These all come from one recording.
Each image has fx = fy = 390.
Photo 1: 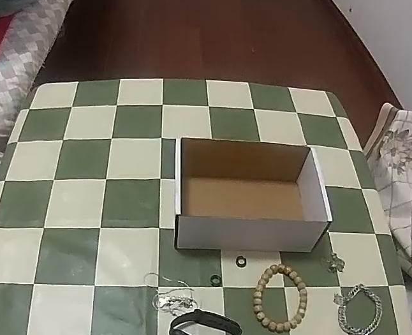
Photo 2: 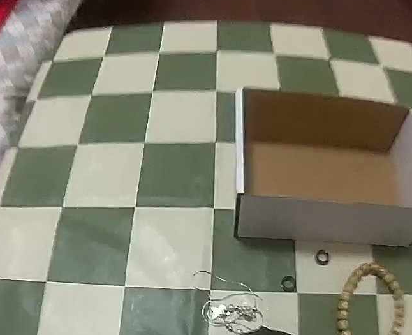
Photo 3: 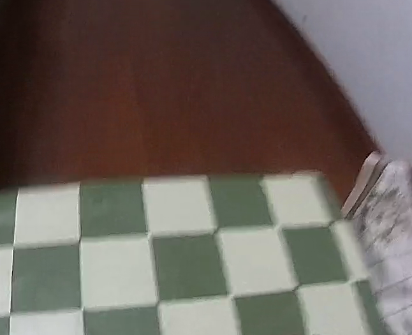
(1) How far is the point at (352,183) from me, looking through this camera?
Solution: Approximately 1.199 metres
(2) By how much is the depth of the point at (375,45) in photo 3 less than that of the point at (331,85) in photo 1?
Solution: 0.351 metres
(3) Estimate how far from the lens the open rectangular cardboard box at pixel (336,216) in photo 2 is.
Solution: Approximately 0.308 metres
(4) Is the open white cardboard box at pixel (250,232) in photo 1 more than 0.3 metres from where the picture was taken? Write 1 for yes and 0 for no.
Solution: 1
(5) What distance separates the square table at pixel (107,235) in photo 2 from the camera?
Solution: Approximately 0.352 metres
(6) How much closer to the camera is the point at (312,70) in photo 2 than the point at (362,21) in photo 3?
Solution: 0.748 metres
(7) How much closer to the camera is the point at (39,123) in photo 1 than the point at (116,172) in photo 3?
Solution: 0.457 metres
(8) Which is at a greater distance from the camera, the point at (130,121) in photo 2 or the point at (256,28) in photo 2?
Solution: The point at (256,28) in photo 2
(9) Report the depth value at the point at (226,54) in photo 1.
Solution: Approximately 1.582 metres
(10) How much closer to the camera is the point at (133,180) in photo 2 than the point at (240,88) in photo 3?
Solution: 1.030 metres
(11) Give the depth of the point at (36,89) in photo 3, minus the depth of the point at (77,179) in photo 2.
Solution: 0.865 metres
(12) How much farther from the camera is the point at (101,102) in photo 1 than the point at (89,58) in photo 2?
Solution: 0.125 metres
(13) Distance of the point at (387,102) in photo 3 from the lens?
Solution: Approximately 1.157 metres
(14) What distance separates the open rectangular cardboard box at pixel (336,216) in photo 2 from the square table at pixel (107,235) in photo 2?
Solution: Approximately 0.206 metres
